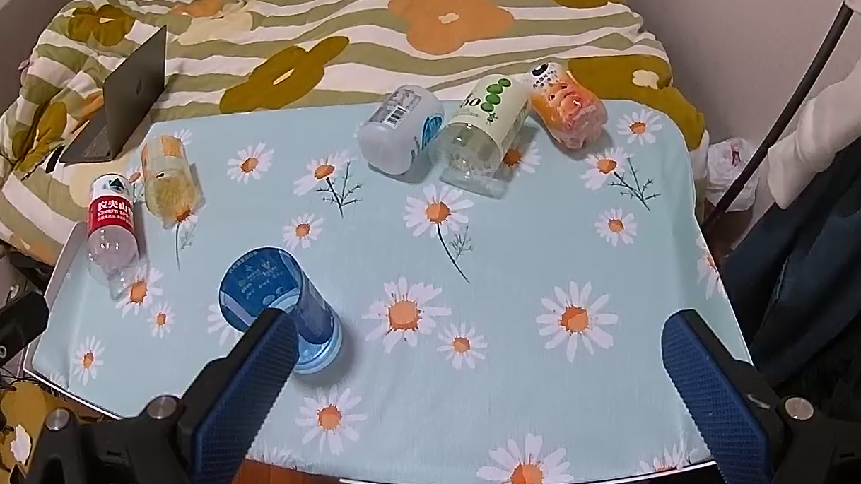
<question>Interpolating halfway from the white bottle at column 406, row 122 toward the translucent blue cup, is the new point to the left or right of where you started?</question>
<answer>Left.</answer>
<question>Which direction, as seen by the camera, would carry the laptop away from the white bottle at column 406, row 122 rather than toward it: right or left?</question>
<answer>Left.</answer>
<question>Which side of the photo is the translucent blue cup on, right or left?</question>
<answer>Left.</answer>
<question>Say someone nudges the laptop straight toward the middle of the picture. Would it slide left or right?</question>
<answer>Right.</answer>
